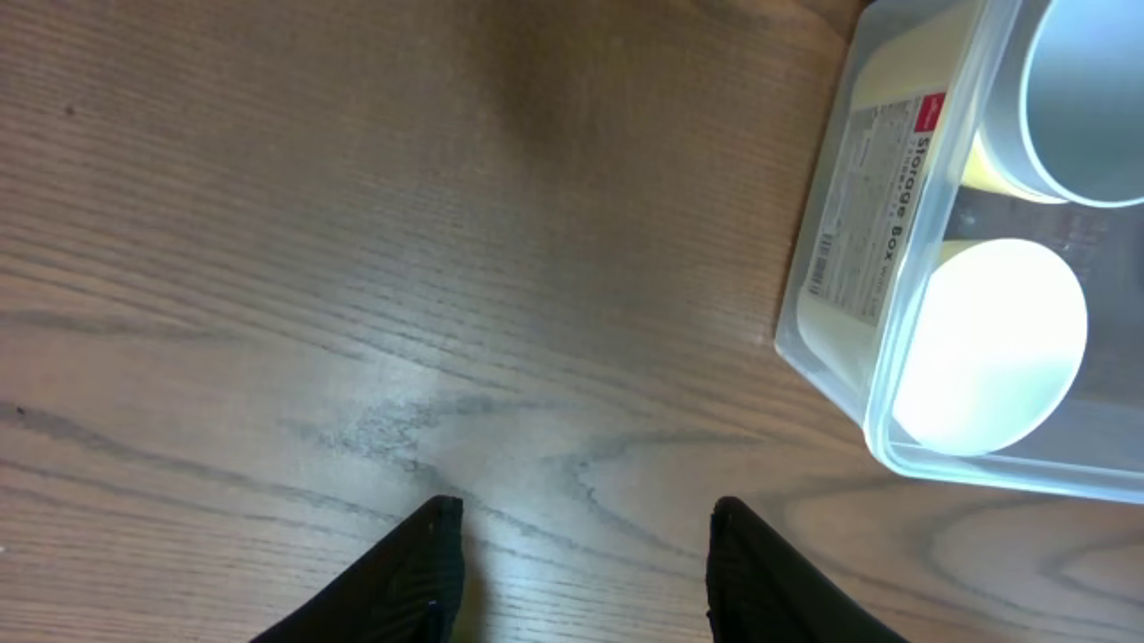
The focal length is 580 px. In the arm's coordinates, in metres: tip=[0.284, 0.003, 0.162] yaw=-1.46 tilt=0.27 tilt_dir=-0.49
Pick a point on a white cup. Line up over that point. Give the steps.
White cup: pixel (994, 358)
Spot straight below the gripper: (513, 313)
Error right in the picture ≈ 0.161 m
Error up in the picture ≈ 0.000 m
Picture right, in the arm's axes = (cos(yaw), sin(yaw)) = (cos(-1.46), sin(-1.46)) = (0.111, -0.994)
Picture up, in the arm's axes = (-sin(yaw), cos(yaw)) = (0.994, 0.111)
Move = error right · picture right + error up · picture up = 0.161 · (0.111, -0.994) + 0.000 · (0.994, 0.111) = (0.018, -0.160) m
Goal = tip + move = (0.284, 0.003) + (0.018, -0.160) = (0.302, -0.157) m
Length of the move = √(0.018² + (-0.160)²) = 0.161 m
Lined up before moving (within 0.02 m)? 0.161 ≥ 0.02, so no
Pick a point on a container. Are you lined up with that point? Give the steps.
Container: pixel (896, 206)
Spot straight below the gripper: (513, 313)
Error right in the picture ≈ 0.124 m
Error up in the picture ≈ 0.051 m
Picture right, in the arm's axes = (cos(yaw), sin(yaw)) = (cos(-1.46), sin(-1.46)) = (0.111, -0.994)
Picture up, in the arm's axes = (-sin(yaw), cos(yaw)) = (0.994, 0.111)
Move = error right · picture right + error up · picture up = 0.124 · (0.111, -0.994) + 0.051 · (0.994, 0.111) = (0.064, -0.118) m
Goal = tip + move = (0.284, 0.003) + (0.064, -0.118) = (0.348, -0.115) m
Length of the move = √(0.064² + (-0.118)²) = 0.134 m
Lined up (within 0.02 m)? 0.134 ≥ 0.02, so no
